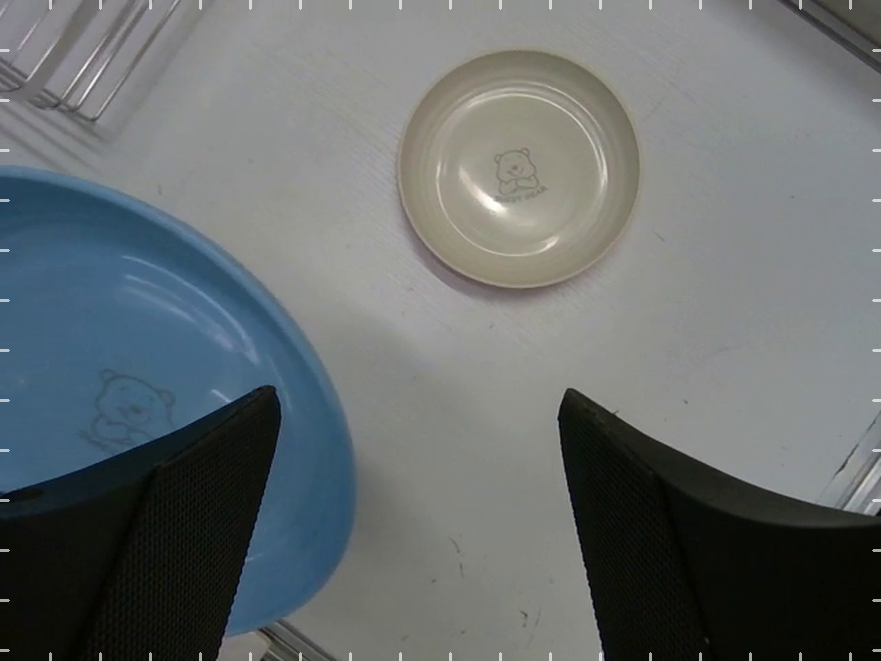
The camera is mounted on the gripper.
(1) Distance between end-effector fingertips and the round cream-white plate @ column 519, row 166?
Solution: Something like 14.5 in.
